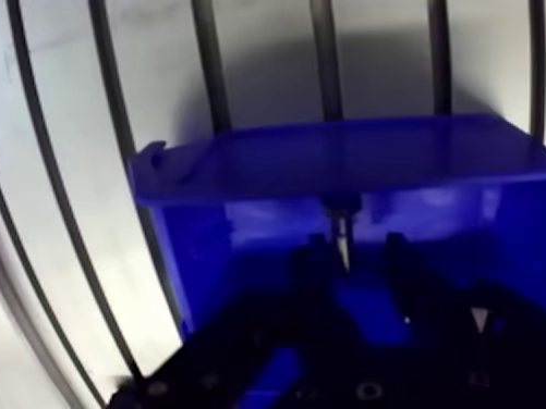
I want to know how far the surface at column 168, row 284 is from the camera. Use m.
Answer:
0.233 metres.
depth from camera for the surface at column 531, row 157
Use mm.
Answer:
119 millimetres.
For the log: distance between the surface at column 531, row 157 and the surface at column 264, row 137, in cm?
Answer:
10.4 centimetres.
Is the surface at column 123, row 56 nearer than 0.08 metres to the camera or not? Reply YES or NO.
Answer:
NO.
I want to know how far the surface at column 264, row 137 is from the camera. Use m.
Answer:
0.171 metres.
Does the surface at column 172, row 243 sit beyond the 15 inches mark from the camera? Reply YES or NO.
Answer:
NO.
